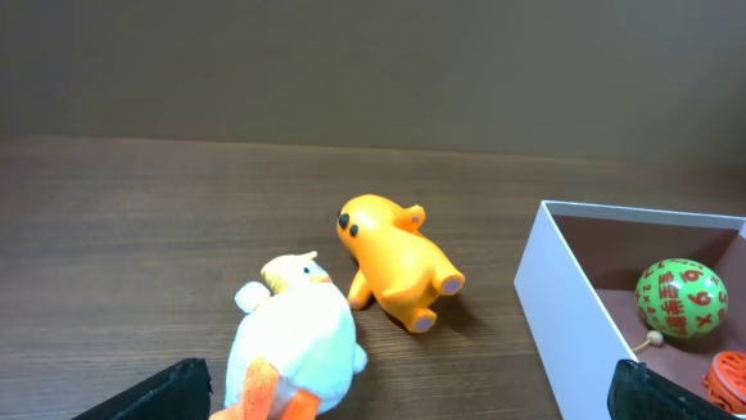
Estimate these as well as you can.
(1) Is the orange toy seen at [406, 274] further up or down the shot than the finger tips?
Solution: up
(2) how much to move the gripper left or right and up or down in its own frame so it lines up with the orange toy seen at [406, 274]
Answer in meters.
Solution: 0.004m to the left, then 0.090m down
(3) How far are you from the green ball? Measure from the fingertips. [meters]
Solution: around 0.312m
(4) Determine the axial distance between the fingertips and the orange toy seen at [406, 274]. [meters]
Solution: around 0.191m
